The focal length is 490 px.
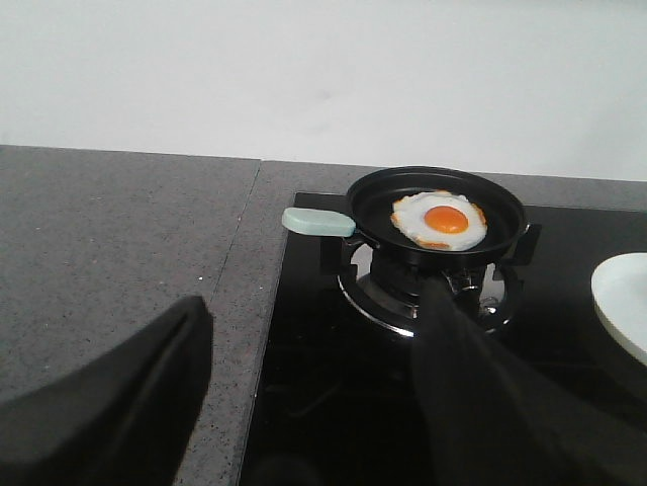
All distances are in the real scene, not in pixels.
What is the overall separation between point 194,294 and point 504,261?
314 millimetres

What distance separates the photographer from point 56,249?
53.5 centimetres

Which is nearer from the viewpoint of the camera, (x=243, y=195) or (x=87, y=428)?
(x=87, y=428)

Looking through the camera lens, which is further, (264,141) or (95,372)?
(264,141)

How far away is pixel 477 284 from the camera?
16.88 inches

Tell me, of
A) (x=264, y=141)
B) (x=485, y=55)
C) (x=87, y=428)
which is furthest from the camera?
(x=264, y=141)

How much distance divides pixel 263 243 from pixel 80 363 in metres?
0.220

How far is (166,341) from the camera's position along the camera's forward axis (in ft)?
0.303

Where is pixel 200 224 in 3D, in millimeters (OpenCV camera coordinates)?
(-146, 4, 587)

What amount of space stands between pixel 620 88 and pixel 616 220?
182mm

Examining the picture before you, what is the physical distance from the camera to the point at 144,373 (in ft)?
0.271

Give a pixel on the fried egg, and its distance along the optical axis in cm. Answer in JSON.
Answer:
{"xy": [442, 219], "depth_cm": 46.1}

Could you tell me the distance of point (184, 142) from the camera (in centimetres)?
73.6

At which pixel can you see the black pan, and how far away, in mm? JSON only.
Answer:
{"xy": [379, 197], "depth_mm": 503}

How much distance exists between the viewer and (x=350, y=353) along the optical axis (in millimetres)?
419

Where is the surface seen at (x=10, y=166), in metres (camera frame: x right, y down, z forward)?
(-0.438, -0.075, 0.697)

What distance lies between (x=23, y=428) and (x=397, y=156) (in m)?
0.696

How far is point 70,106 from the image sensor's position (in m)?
0.714

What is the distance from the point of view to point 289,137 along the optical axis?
0.724m
